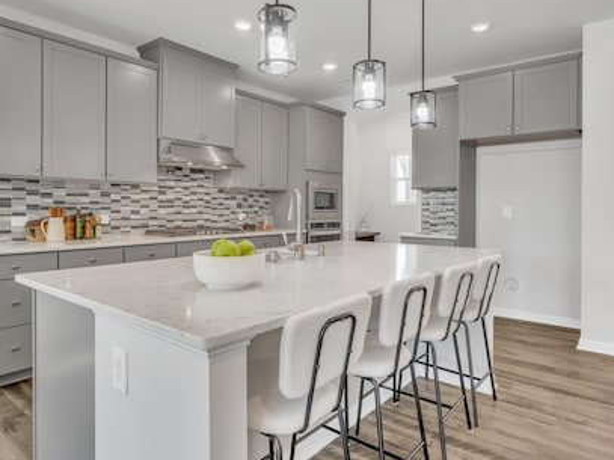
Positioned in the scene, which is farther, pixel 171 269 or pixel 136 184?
pixel 136 184

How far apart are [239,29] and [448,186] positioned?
2690 mm

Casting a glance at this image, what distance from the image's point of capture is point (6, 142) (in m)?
2.83

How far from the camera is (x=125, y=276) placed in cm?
166

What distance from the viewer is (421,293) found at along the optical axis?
1.77 metres

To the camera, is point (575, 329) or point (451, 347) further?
point (575, 329)

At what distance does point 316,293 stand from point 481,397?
6.02 ft

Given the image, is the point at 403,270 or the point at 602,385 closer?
the point at 403,270

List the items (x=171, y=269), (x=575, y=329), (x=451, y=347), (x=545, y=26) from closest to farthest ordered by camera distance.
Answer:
(x=171, y=269) < (x=451, y=347) < (x=545, y=26) < (x=575, y=329)

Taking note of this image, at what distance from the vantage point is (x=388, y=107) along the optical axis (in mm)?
5234

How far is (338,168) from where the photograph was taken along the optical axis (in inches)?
220

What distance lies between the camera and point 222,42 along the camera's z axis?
376cm

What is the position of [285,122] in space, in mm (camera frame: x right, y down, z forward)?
(-264, -1300, 5125)

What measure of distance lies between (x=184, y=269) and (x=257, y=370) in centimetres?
56

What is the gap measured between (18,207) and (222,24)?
6.98ft

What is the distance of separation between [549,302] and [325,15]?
11.7ft

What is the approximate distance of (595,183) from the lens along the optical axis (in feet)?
11.6

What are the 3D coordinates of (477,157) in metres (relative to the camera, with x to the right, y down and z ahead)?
(1.91, -0.82, 4.88)

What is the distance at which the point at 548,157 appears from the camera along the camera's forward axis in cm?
444

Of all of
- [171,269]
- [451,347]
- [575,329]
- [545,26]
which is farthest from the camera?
[575,329]

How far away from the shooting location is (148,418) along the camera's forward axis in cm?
110

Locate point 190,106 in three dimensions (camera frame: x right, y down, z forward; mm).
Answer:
(-1095, -1164, 3936)

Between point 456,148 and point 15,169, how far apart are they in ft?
13.2
